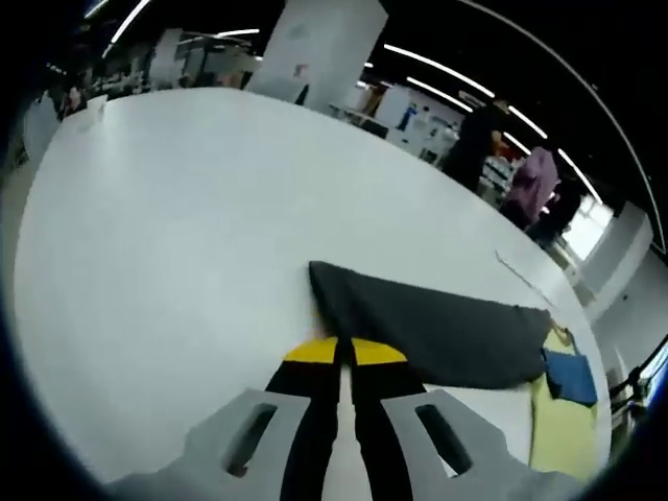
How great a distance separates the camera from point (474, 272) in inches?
11.60

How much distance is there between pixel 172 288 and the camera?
12.1 centimetres

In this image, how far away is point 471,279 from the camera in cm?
27.7

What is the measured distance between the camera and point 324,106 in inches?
92.88

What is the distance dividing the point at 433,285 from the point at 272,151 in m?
0.336

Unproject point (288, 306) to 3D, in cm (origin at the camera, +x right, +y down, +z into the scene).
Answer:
(-3.9, 4.4, 15.2)

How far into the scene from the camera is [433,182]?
641mm

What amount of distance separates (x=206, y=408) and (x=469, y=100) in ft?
22.887

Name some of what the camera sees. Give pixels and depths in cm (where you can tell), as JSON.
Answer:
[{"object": "strip", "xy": [522, 277], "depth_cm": 37.7}, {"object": "grey sleeve", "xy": [438, 334], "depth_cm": 17.6}, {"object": "blue sleeve", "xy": [569, 376]}]

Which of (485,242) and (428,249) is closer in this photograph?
(428,249)

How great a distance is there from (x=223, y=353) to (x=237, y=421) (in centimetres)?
7.7

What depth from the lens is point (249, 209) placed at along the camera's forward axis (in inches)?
8.54

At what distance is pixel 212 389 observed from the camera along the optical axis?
0.088 meters

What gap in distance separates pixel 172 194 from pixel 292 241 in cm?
15.1

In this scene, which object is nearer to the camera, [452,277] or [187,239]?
[187,239]

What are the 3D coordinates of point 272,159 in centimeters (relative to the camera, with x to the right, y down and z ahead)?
(-11.5, -14.2, 33.3)

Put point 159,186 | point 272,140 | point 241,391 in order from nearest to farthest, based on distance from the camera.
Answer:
point 241,391, point 159,186, point 272,140

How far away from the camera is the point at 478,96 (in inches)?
163.42
